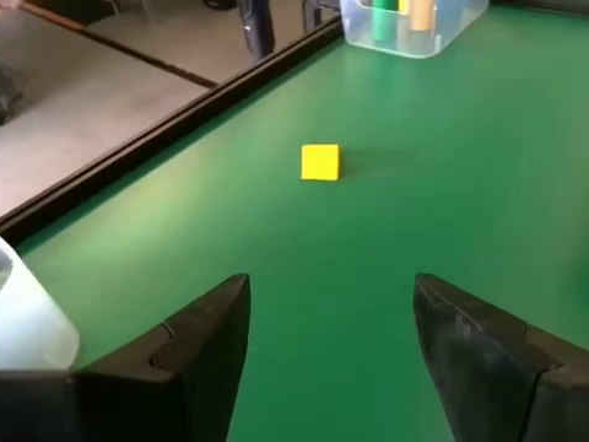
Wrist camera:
> how far is it the point at (41, 86) to the point at (318, 415)
Answer in inches. Roughly is fine. Return JSON.
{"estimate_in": 118}
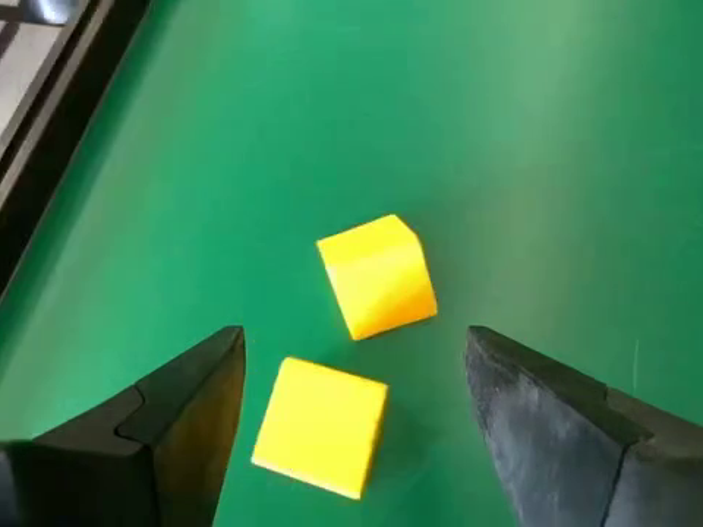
> how far is it the point at (337, 413) to the point at (599, 432)
Answer in inches. Roughly is fine. Return JSON.
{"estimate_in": 3}
